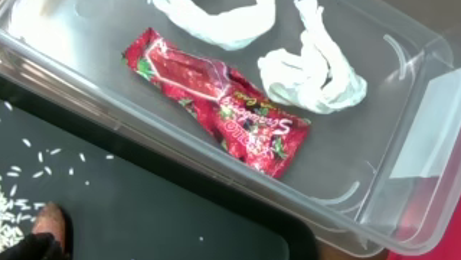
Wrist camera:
Let me know the length of the red wrapper. -> About 0.134 m, I think.
Distance of the red wrapper from the lens? -> Roughly 0.322 m from the viewpoint.
How wide is the red wrapper, for grasping purposes? -> Just about 0.044 m.
What's the distance from my viewpoint to the black tray? -> Maybe 0.306 m.
